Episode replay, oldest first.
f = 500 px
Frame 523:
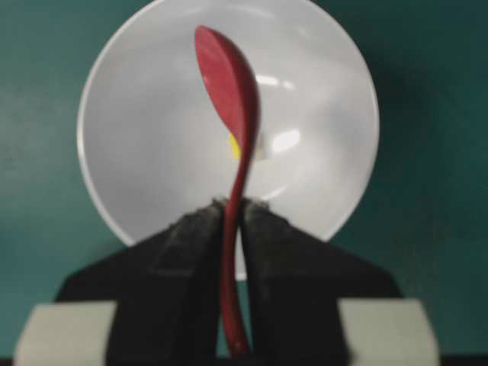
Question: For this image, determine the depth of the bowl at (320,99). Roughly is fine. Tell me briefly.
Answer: 0.27 m, roughly.

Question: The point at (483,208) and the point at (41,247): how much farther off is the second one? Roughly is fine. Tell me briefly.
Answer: About 0.04 m.

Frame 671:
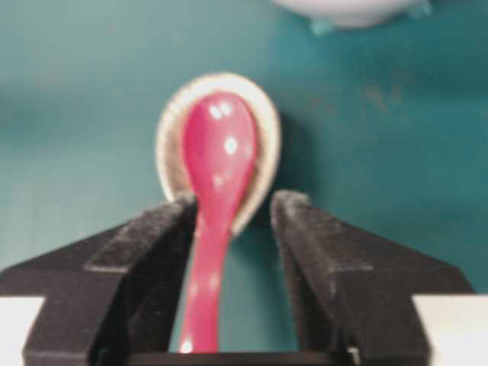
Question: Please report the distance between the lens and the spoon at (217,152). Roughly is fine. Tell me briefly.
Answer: Roughly 0.25 m.

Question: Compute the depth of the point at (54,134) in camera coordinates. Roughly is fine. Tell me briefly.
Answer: Maybe 0.31 m.

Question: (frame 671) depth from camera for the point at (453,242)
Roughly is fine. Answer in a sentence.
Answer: The camera is 0.22 m from the point at (453,242).

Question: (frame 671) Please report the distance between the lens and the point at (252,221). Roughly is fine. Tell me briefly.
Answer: Approximately 0.25 m.

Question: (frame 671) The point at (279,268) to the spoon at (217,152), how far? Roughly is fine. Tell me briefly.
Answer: About 0.06 m apart.

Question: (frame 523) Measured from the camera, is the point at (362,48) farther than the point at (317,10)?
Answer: Yes

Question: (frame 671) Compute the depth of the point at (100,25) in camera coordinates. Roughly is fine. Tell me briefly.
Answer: About 0.34 m from the camera.

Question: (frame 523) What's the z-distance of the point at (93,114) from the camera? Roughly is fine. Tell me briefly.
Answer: Roughly 0.26 m from the viewpoint.

